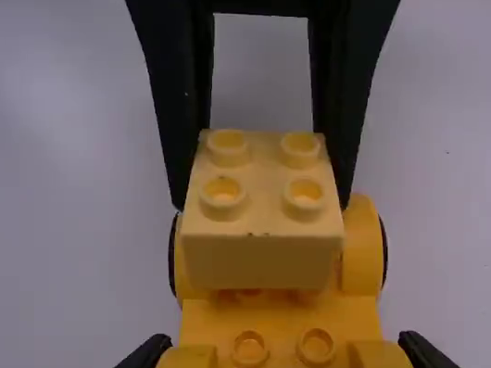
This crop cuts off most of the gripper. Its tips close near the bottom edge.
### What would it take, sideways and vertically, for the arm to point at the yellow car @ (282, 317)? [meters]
left by 0.002 m, up by 0.013 m

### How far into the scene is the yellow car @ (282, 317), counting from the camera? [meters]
0.089 m

